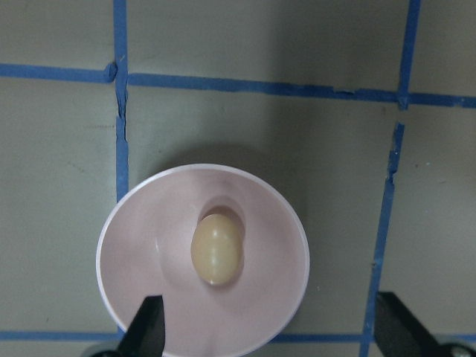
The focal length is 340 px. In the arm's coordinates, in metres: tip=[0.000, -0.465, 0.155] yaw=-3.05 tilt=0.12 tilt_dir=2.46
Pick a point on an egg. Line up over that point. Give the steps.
Egg: pixel (217, 241)
Spot straight below the gripper: (241, 214)
Error right in the image ≈ -0.021 m
Error up in the image ≈ -0.013 m
Image right, in the arm's axes = (cos(yaw), sin(yaw)) = (cos(-3.05), sin(-3.05)) = (-0.996, -0.091)
Image up, in the arm's axes = (-sin(yaw), cos(yaw)) = (0.091, -0.996)
Move = error right × image right + error up × image up = -0.021 × (-0.996, -0.091) + (-0.013) × (0.091, -0.996) = (0.020, 0.015) m
Goal = tip + move = (0.000, -0.465) + (0.020, 0.015) = (0.020, -0.450) m
Length of the move = √(0.020² + 0.015²) = 0.025 m
Lined up before moving (within 0.02 m)? 0.025 ≥ 0.02, so no
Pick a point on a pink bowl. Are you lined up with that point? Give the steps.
Pink bowl: pixel (143, 258)
Spot straight below the gripper: (241, 214)
Error right in the image ≈ -0.083 m
Error up in the image ≈ -0.031 m
Image right, in the arm's axes = (cos(yaw), sin(yaw)) = (cos(-3.05), sin(-3.05)) = (-0.996, -0.091)
Image up, in the arm's axes = (-sin(yaw), cos(yaw)) = (0.091, -0.996)
Move = error right × image right + error up × image up = -0.083 × (-0.996, -0.091) + (-0.031) × (0.091, -0.996) = (0.080, 0.038) m
Goal = tip + move = (0.000, -0.465) + (0.080, 0.038) = (0.080, -0.427) m
Length of the move = √(0.080² + 0.038²) = 0.089 m
Lined up (within 0.02 m)? 0.089 ≥ 0.02, so no
